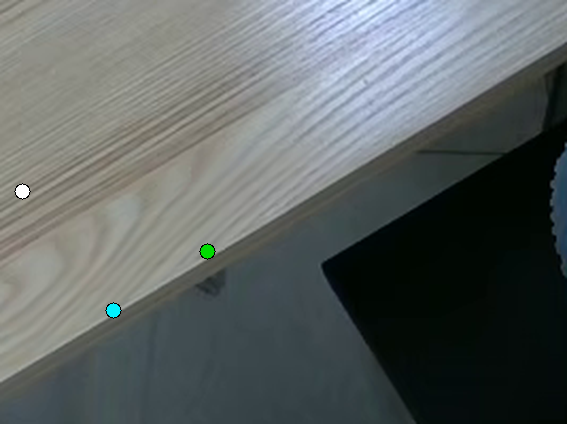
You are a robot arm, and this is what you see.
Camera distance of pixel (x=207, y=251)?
10.7 inches.
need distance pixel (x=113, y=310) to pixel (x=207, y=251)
1.4 inches.
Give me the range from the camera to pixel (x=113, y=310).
10.6 inches.
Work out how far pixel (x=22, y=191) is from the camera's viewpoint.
11.2 inches.
